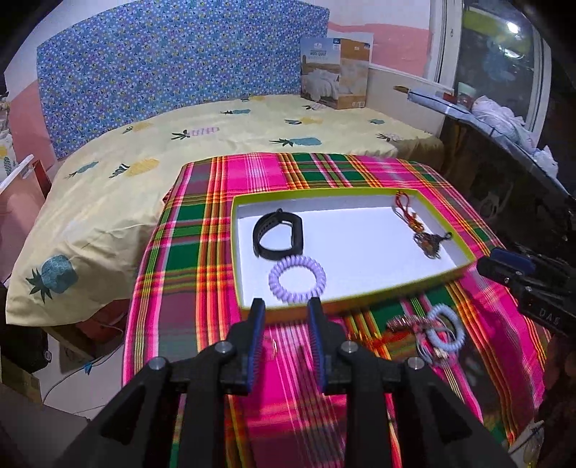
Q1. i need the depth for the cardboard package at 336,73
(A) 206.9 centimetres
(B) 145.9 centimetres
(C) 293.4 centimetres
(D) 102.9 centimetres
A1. D

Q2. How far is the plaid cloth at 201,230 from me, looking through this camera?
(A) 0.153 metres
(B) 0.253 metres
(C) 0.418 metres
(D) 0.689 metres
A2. B

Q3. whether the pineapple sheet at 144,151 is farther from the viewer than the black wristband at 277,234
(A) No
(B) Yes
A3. B

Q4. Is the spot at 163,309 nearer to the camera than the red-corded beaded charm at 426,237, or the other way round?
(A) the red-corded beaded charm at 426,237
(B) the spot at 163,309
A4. B

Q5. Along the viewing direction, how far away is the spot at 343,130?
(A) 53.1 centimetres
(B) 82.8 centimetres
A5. B

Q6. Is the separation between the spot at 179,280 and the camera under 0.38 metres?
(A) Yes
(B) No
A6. A

